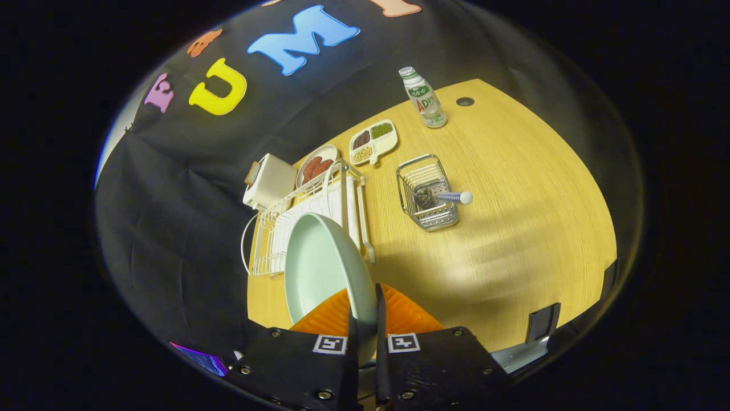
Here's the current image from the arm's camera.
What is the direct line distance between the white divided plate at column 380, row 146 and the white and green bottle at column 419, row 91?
Approx. 0.209 m.

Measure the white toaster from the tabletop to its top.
Approx. 0.173 m.

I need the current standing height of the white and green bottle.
Approx. 0.180 m.

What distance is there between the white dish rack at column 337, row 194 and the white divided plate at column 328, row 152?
Approx. 0.248 m.

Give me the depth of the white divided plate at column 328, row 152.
Approx. 0.622 m.

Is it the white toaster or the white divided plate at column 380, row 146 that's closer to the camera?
The white divided plate.

